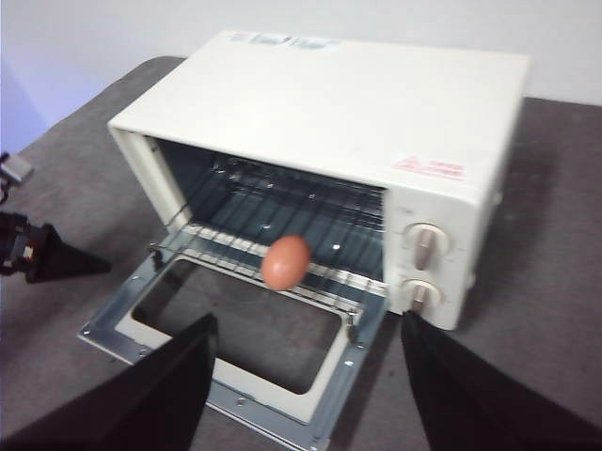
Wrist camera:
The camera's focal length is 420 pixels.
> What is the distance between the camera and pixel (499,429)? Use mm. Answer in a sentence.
Along the camera's viewing axis, pixel (499,429) is 70 mm out.
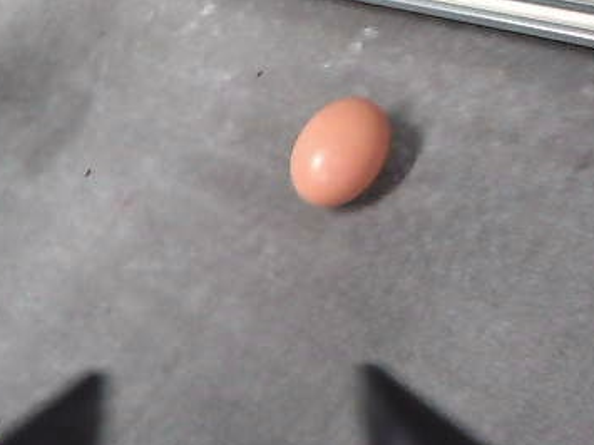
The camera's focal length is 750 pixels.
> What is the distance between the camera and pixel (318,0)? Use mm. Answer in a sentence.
Along the camera's viewing axis, pixel (318,0) is 462 mm out.
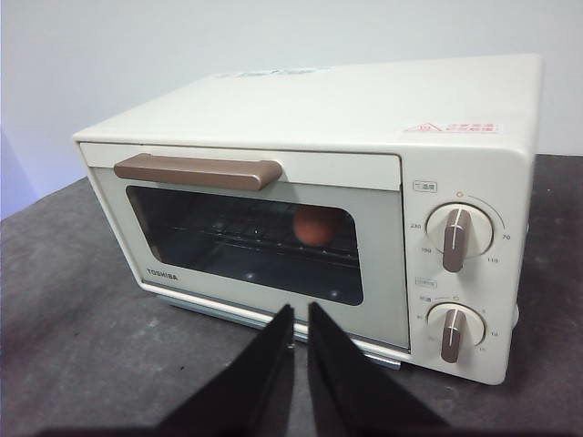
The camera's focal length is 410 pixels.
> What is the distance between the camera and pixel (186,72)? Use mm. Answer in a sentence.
Along the camera's viewing axis, pixel (186,72) is 784 mm out.
